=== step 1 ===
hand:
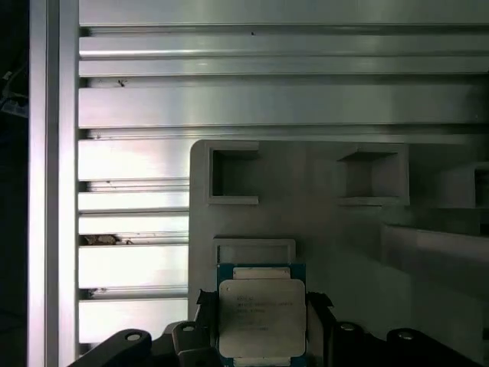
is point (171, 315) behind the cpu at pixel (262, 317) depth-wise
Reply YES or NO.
YES
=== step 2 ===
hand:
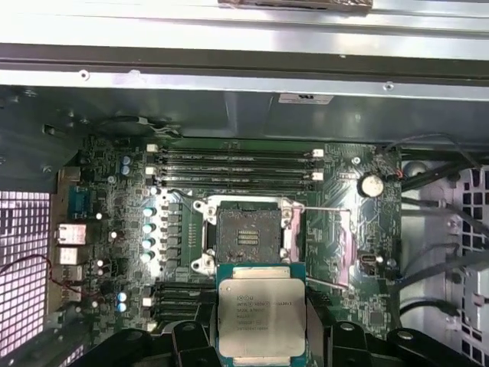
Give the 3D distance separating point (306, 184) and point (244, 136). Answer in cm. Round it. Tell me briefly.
About 7 cm apart.
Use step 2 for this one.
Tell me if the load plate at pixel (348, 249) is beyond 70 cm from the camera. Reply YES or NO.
NO
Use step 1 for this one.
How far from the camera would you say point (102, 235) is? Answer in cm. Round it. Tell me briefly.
About 23 cm from the camera.
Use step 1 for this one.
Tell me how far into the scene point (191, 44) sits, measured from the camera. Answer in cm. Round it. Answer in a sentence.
I'd estimate 24 cm.
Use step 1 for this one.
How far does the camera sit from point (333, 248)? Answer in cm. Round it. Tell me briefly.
22 cm, roughly.
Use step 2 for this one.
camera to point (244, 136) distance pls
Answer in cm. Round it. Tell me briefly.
Approximately 28 cm.
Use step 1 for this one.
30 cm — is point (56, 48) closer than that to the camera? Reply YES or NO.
YES
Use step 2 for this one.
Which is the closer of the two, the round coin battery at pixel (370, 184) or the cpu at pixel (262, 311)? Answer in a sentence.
It looks like the cpu is nearer.
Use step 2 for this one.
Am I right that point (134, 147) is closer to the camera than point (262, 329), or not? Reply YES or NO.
NO
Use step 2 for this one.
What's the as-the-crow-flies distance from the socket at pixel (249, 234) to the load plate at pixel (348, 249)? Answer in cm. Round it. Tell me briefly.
Straight line: 9 cm.
